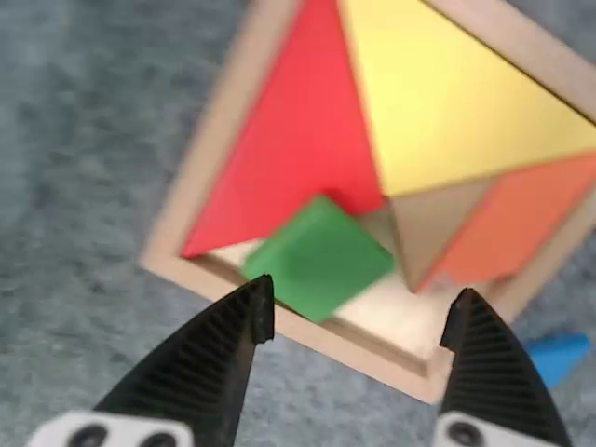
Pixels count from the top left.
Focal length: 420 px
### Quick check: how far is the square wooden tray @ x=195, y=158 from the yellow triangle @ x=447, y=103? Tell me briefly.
~8.1 centimeters

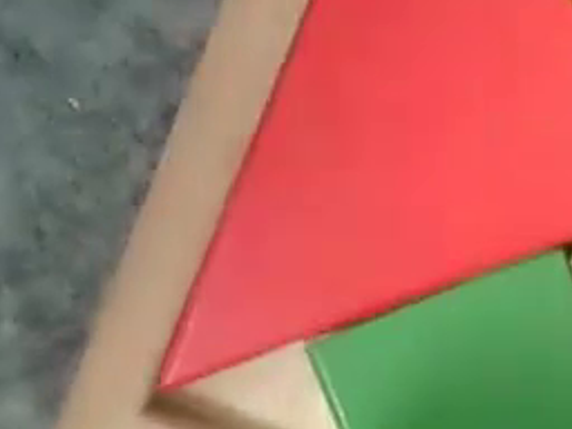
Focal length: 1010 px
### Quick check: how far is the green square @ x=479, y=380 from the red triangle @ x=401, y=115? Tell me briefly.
~3.7 centimeters

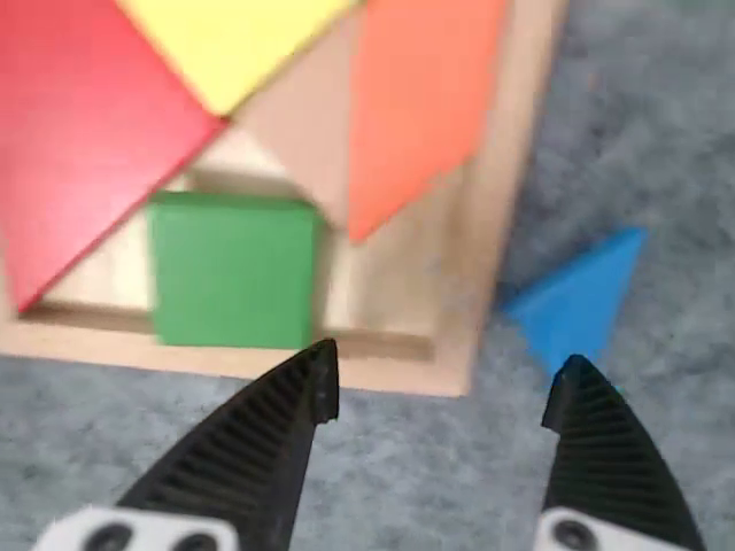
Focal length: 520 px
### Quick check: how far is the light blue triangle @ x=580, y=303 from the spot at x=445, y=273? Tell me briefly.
~3.3 centimeters

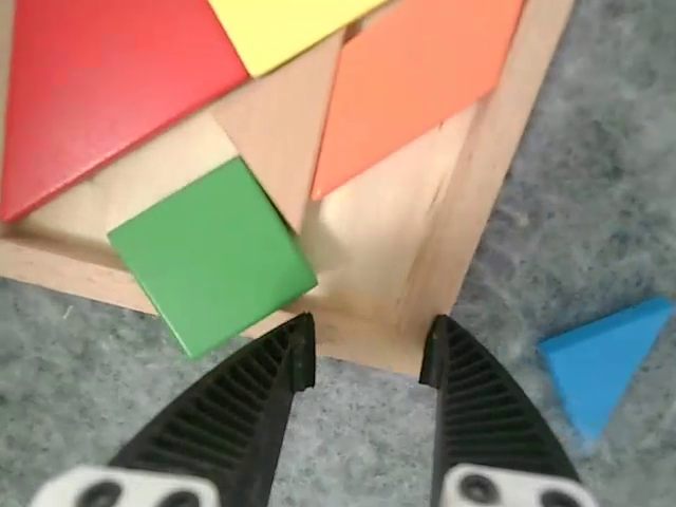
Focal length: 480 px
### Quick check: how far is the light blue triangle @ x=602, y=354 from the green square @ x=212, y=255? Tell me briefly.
~10.6 centimeters

